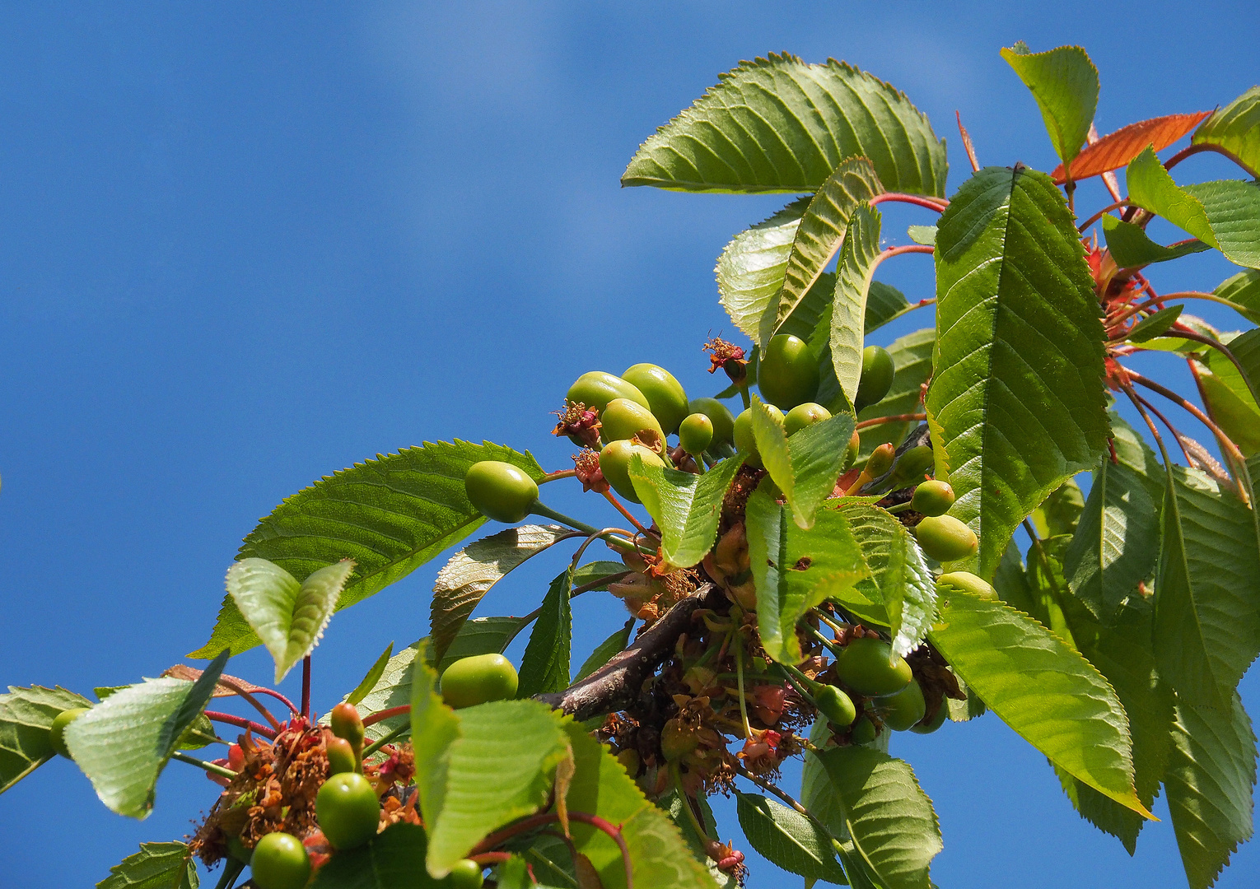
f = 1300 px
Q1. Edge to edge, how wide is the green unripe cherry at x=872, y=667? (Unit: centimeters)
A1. The green unripe cherry at x=872, y=667: about 0.9 cm.

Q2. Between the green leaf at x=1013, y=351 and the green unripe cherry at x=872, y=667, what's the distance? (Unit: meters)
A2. Estimated: 0.061 m.

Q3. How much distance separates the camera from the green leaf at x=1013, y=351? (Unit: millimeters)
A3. The camera is 228 mm from the green leaf at x=1013, y=351.

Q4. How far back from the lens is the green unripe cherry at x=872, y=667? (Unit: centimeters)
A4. Estimated at 21.4 cm.

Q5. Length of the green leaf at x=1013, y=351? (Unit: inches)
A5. 2.8 in, roughly.

